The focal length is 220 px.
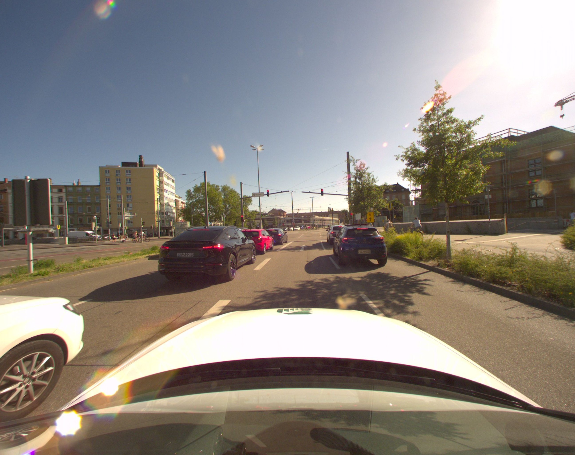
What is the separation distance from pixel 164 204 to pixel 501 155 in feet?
284

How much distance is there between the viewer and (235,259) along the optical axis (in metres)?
6.69

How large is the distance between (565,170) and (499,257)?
3624 centimetres

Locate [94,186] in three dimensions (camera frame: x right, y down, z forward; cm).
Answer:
(-6196, -1242, 6754)

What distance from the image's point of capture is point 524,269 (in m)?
4.93

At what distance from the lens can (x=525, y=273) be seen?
4626 millimetres

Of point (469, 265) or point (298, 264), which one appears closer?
point (469, 265)

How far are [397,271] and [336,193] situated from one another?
21420 millimetres

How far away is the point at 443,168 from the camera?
7.65 m

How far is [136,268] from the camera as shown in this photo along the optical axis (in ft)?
27.8

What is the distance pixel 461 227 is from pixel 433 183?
18.3 meters

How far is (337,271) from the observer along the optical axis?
23.5 feet

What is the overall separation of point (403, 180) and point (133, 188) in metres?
83.2

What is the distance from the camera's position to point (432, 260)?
7850 millimetres

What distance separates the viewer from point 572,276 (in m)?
3.91

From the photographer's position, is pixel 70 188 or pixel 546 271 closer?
pixel 546 271

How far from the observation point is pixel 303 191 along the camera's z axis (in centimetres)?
2757

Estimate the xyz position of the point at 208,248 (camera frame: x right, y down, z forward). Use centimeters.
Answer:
(-215, 58, 558)

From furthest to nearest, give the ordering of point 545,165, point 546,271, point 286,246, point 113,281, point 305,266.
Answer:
point 545,165 → point 286,246 → point 305,266 → point 113,281 → point 546,271

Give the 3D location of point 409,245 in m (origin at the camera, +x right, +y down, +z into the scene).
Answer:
(5.62, 0.92, 10.22)

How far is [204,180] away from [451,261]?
2054 centimetres

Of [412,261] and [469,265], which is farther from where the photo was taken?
[412,261]

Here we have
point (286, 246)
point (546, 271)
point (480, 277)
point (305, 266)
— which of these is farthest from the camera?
point (286, 246)
